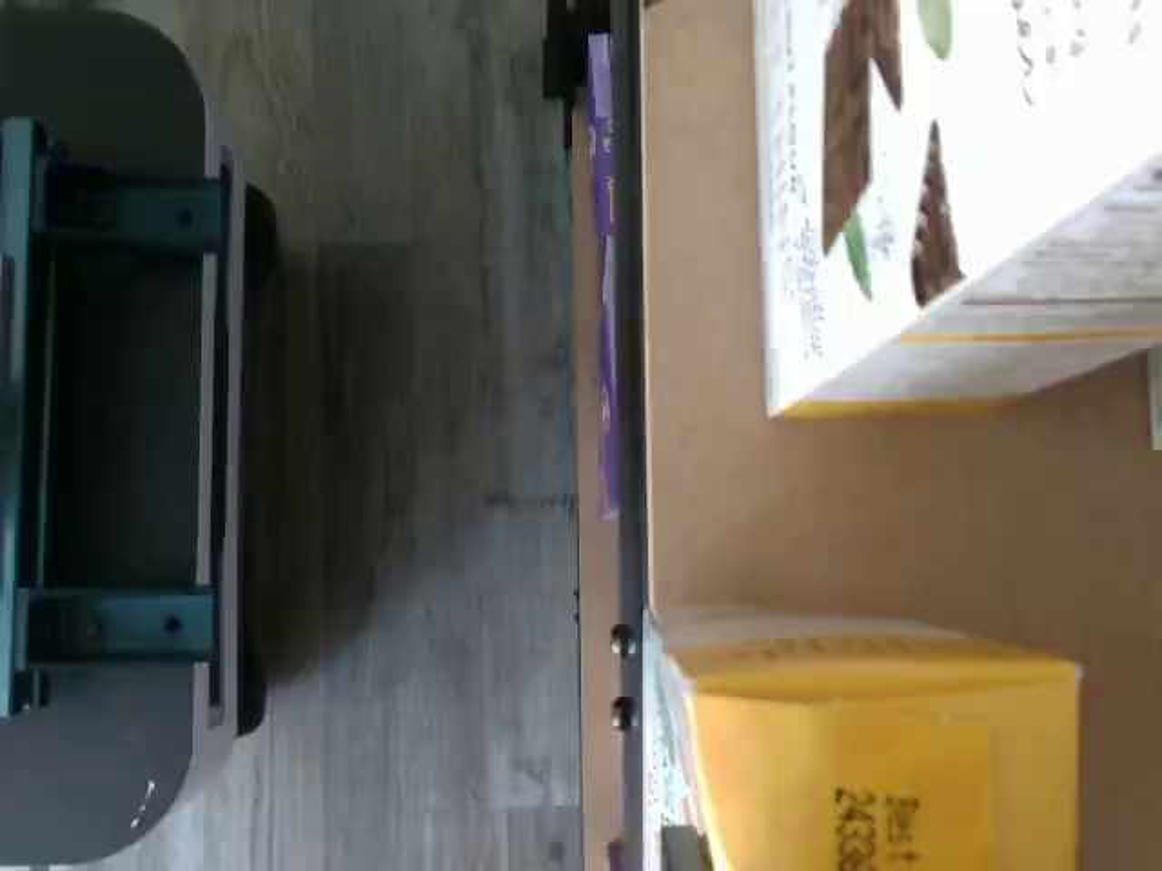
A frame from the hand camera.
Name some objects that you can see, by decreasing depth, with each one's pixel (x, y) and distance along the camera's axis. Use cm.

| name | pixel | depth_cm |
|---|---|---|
| purple package | [600, 69] | 75.0 |
| white cardboard box | [961, 200] | 13.7 |

